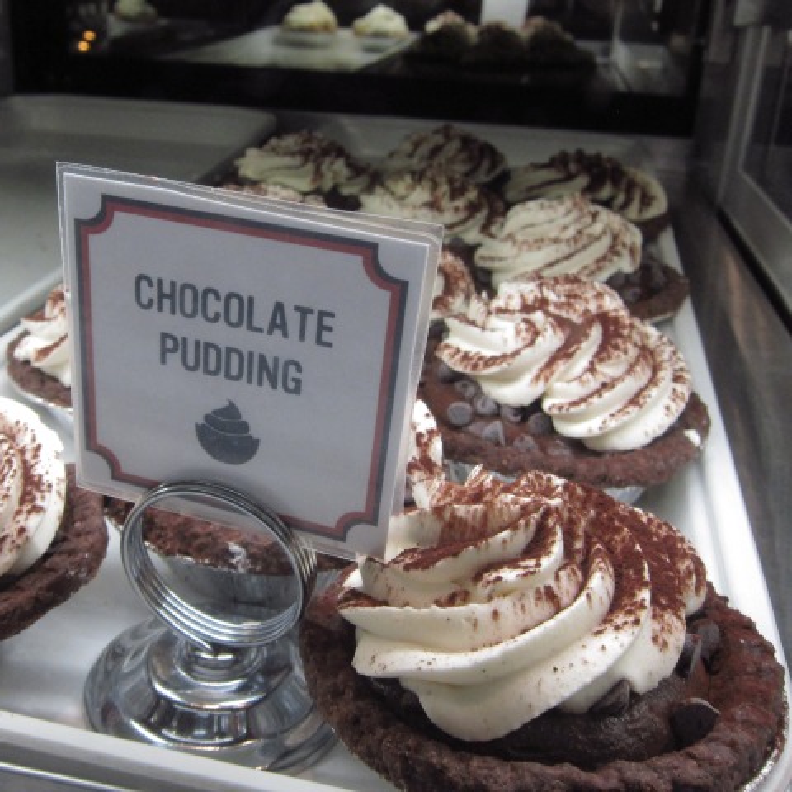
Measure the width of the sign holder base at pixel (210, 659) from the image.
5.4cm.

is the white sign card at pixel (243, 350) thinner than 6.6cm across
Nope.

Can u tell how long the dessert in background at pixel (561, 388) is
9.4cm.

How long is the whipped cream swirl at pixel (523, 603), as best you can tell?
8.2cm.

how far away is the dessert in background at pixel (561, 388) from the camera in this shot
54.1cm.

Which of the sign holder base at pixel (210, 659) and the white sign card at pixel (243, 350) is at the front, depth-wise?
The white sign card.

